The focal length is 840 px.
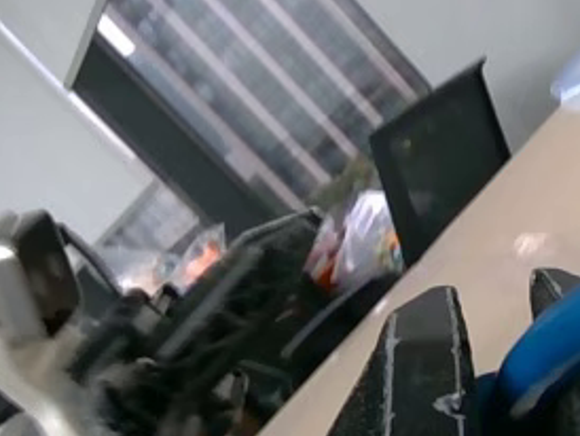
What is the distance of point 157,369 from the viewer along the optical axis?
283 mm

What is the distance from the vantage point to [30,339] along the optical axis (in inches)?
11.43

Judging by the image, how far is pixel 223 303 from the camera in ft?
0.896

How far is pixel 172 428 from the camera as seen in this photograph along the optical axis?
28.9cm

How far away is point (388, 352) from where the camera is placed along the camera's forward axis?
7.7 centimetres

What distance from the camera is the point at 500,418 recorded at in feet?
0.247

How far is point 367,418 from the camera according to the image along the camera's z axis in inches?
2.78

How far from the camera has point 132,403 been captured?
28.6cm

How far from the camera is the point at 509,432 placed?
0.075m
